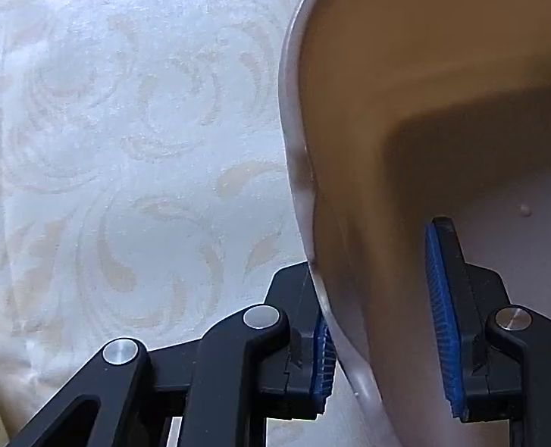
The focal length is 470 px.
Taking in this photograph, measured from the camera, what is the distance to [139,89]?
150 mm

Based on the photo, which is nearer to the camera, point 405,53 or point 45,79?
point 405,53

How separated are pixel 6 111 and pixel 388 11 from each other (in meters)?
0.14

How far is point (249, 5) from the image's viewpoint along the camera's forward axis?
5.97 inches

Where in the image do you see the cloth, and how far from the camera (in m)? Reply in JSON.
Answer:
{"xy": [100, 42], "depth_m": 0.152}

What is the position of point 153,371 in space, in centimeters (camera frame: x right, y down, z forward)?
(-2.3, 2.7, 8.1)

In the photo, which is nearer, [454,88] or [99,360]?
[99,360]

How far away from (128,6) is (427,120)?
11.4 cm

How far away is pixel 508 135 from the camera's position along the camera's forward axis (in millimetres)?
140

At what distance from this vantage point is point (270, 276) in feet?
0.47

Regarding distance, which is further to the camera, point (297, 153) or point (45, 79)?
point (45, 79)

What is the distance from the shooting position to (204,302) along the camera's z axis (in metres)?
0.14

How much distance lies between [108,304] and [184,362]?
7.0 centimetres

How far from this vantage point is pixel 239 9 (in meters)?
0.15

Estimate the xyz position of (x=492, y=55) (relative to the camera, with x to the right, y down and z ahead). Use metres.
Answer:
(0.070, -0.053, 0.133)

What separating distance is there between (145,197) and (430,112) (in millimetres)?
95

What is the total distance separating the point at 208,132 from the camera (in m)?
0.15

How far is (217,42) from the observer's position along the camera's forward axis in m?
0.15
